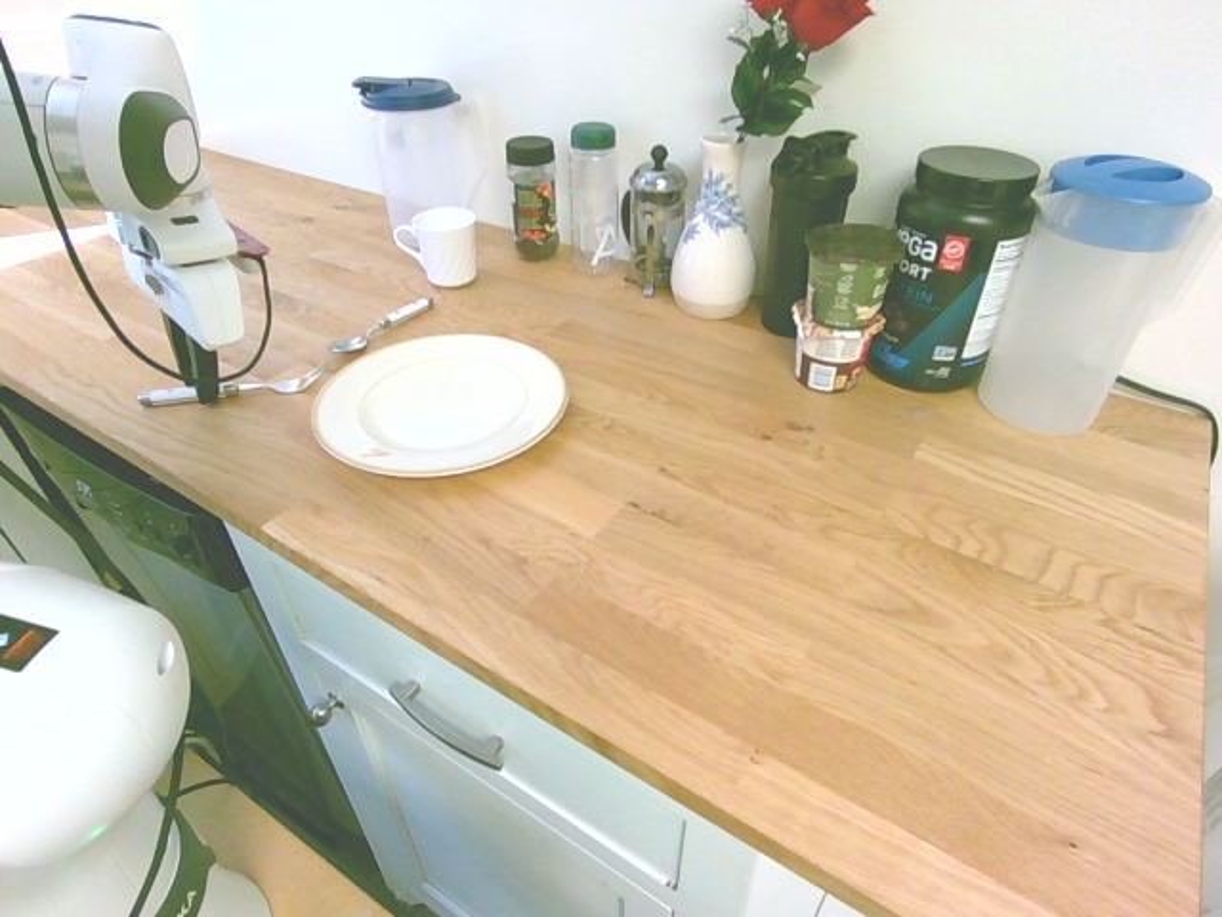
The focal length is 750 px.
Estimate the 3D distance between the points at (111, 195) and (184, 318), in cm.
14.8
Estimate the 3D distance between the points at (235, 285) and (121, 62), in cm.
18.4
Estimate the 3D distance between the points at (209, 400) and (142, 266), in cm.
14.1
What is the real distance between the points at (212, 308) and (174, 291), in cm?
5.4
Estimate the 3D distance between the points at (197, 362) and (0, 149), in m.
0.248
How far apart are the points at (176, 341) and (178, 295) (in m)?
0.108
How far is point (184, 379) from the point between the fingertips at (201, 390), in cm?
2.2
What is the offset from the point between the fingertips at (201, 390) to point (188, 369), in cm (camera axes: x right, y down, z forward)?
-1.3, -2.2, -0.2
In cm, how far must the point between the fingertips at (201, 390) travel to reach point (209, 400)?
2.8
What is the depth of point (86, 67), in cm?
55.8
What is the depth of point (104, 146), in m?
0.542
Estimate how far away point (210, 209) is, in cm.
68.3
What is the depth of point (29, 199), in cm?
56.5
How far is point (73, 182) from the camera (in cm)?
55.3
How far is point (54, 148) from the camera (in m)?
0.539
